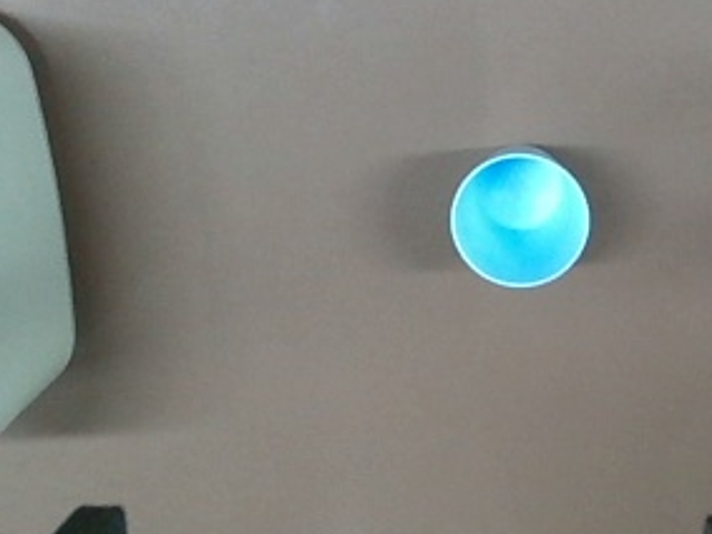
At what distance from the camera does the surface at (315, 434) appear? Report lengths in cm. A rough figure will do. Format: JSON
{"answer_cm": 69}
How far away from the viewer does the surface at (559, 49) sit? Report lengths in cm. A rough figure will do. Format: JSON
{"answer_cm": 59}
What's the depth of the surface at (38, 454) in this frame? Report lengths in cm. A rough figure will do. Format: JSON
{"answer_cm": 72}
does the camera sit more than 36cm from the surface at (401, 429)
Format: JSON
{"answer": true}
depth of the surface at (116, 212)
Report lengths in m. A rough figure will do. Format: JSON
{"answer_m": 0.66}
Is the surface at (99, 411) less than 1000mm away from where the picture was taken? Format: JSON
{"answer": true}
